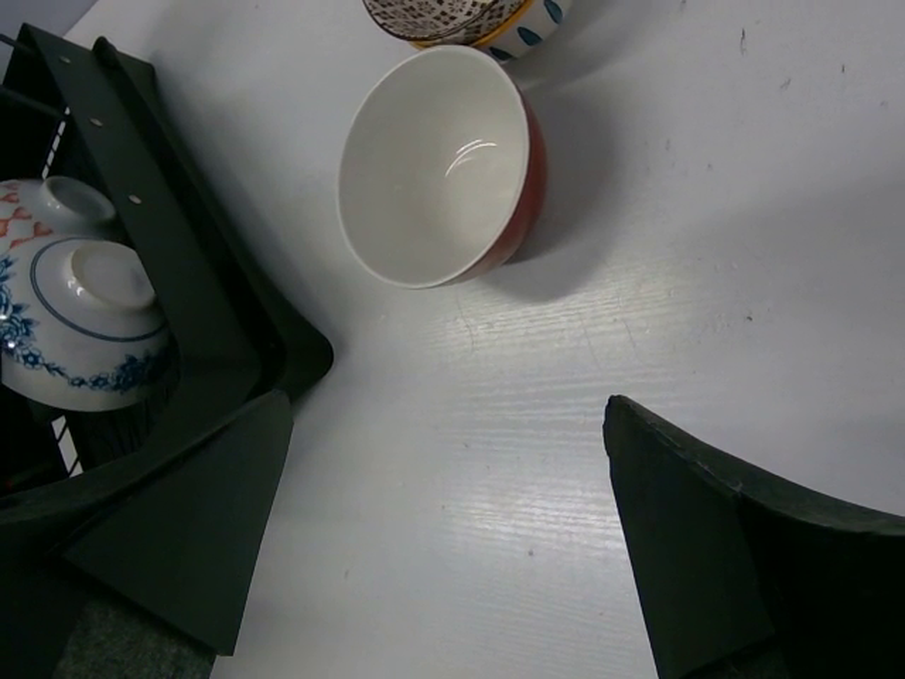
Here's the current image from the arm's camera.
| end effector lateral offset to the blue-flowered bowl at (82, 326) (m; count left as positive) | 0.216 |
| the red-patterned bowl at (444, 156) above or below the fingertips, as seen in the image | above |
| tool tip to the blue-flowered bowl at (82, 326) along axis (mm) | 125 |
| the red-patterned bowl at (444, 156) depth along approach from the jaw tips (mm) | 207 |
